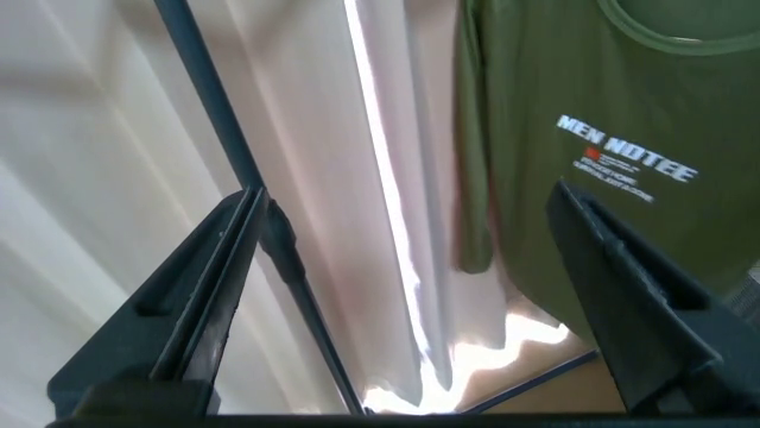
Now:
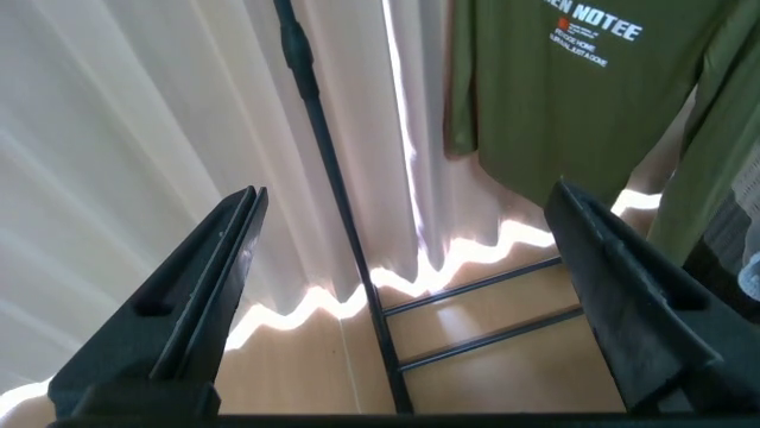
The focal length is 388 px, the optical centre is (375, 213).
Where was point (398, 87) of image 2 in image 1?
[393, 218]
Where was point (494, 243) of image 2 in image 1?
[503, 344]
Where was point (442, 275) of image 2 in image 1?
[452, 394]
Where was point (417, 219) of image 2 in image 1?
[421, 341]
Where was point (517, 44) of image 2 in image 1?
[531, 171]
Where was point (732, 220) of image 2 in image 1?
out of view
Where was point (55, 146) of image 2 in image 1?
out of view
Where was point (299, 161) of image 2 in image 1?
[281, 307]
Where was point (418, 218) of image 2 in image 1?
[423, 340]
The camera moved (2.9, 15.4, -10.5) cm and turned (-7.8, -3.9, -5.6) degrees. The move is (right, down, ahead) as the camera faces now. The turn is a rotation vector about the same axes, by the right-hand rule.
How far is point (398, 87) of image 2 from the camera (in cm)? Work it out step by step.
Match in image 1: (393, 218)
Lens distortion: small
With the camera's turn undone = (393, 218) rotated by (7.8, 3.9, 5.6) degrees = (422, 168)
Shift in y = 168 − 87 = 81 px
Pixels from centre = 168 − 213 = -45 px
Depth = (focal length × move down − pixels from centre × move ahead) / shift = (388 × 15.4 − (-45) × (-10.5)) / 81 = (5975.2 − 472.5) / 81 = 5502.7 / 81 = 67.9 cm
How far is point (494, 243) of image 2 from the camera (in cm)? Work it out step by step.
Match in image 1: (503, 344)
Lens distortion: small
With the camera's turn undone = (503, 344) rotated by (7.8, 3.9, 5.6) degrees = (517, 303)
Shift in y = 303 − 243 = 60 px
Pixels from centre = 303 − 213 = 90 px
Depth = (focal length × move down − pixels from centre × move ahead) / shift = (388 × 15.4 − 90 × (-10.5)) / 60 = (5975.2 − (-945)) / 60 = 6920.2 / 60 = 115.3 cm
